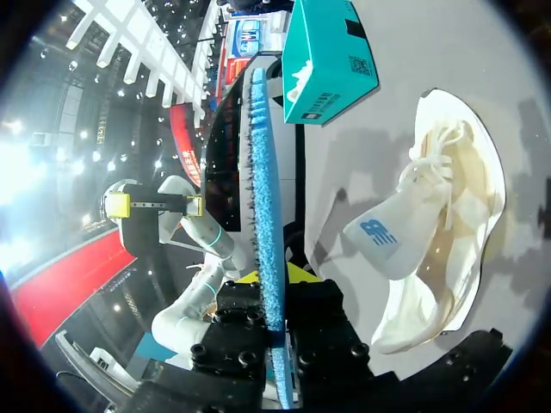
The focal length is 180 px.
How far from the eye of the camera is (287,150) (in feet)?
8.521

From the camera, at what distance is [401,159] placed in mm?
249

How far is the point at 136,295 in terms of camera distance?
10.942 ft

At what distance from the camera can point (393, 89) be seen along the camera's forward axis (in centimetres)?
23.0

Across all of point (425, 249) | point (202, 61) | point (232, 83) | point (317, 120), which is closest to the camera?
point (425, 249)

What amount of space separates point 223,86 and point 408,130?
6.514 meters

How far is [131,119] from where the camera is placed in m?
3.343

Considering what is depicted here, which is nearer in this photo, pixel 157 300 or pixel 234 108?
pixel 234 108

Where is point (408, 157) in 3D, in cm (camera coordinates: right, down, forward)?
(20.4, -6.3, 23.1)

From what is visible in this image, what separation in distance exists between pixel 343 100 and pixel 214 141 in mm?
2430

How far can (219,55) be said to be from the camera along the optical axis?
4.960m

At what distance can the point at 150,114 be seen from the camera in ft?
12.966

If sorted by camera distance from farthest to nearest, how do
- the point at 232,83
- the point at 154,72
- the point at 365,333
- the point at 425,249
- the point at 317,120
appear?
the point at 154,72
the point at 232,83
the point at 317,120
the point at 365,333
the point at 425,249

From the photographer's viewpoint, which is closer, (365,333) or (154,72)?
(365,333)

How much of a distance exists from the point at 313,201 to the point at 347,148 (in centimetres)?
38.0

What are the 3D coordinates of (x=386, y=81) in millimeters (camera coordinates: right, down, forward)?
(197, -215, 243)

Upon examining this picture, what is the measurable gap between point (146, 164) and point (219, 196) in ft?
10.991

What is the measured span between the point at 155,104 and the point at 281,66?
4.213 m

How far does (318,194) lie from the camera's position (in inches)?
28.32

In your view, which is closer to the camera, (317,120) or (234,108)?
(317,120)

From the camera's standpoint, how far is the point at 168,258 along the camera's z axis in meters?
4.455

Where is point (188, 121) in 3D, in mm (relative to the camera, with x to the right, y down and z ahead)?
(-2734, -2303, 4690)

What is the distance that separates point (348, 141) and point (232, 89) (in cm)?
259.7
